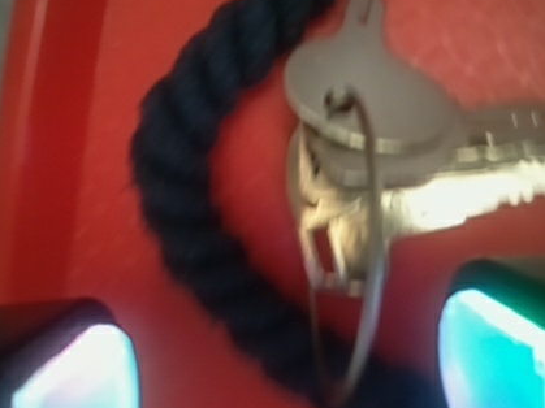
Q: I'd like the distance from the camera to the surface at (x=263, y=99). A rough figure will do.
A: Its depth is about 10 cm.
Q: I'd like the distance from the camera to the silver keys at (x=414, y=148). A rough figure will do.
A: Its depth is about 9 cm.
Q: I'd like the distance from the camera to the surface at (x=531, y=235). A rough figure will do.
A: Its depth is about 9 cm.
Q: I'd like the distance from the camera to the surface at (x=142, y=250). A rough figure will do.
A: Its depth is about 12 cm.
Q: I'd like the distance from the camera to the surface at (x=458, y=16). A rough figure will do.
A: Its depth is about 9 cm.
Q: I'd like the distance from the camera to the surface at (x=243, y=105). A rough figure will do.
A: Its depth is about 10 cm.
